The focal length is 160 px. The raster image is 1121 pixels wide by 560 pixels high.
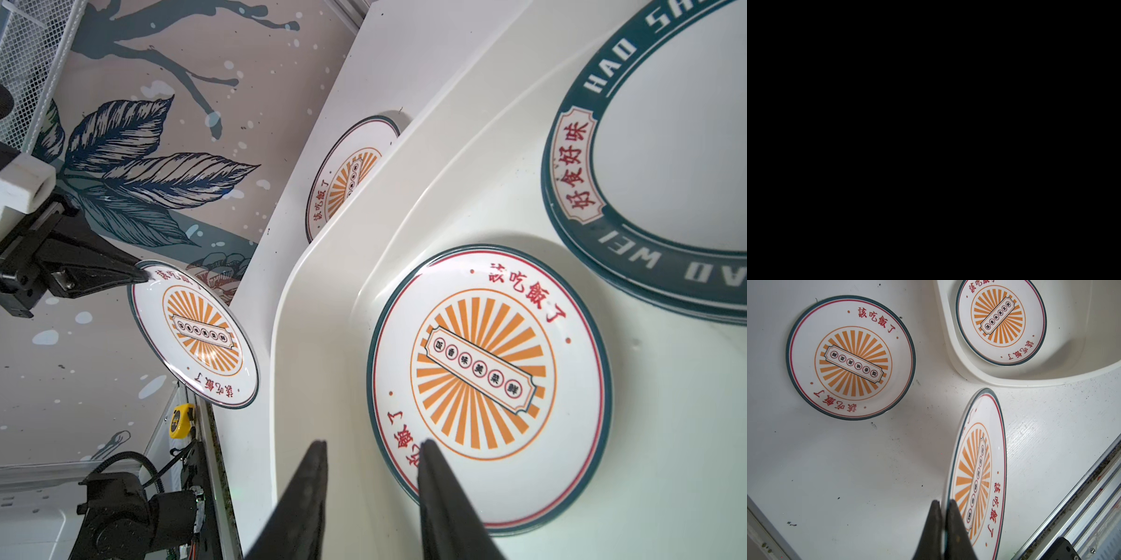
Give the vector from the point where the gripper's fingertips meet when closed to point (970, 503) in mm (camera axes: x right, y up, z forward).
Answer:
(29, -23, 49)

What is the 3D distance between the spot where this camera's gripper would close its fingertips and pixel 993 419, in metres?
0.13

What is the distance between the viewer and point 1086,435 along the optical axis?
0.32 metres

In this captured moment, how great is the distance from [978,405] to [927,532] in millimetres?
107

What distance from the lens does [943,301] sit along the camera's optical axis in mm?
188

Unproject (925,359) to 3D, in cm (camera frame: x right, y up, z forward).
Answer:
(-1.3, 10.0, 27.6)

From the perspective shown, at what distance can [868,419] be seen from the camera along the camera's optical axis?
261mm

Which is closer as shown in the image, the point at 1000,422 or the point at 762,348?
the point at 1000,422

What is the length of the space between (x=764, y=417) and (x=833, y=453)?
4.14 inches

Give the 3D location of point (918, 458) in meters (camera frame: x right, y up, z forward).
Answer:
(-0.024, -0.060, 0.267)

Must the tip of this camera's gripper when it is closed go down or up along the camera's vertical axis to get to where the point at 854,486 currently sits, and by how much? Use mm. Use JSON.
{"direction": "down", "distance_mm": 48}

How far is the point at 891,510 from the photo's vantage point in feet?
0.85

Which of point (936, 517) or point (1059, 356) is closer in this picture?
point (936, 517)

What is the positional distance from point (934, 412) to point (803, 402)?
0.654 feet

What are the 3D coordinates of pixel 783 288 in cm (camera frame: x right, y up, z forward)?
(-23.0, 18.9, 25.2)

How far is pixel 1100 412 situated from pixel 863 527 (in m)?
0.51

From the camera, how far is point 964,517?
0.13 m

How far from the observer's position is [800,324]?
9.40 inches

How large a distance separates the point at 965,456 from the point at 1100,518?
1.327 feet

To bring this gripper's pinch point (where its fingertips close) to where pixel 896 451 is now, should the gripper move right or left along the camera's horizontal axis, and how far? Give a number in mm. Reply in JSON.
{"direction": "left", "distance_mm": 65}

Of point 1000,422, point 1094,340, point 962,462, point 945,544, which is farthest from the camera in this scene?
point 1094,340

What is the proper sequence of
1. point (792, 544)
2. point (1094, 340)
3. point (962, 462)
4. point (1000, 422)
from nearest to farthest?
point (962, 462)
point (1000, 422)
point (792, 544)
point (1094, 340)

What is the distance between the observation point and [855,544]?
25.3cm

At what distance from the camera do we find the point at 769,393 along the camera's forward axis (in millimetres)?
245

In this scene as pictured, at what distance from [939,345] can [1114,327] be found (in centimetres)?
30.7

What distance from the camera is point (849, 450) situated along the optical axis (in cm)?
25.6

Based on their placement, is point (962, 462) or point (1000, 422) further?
point (1000, 422)
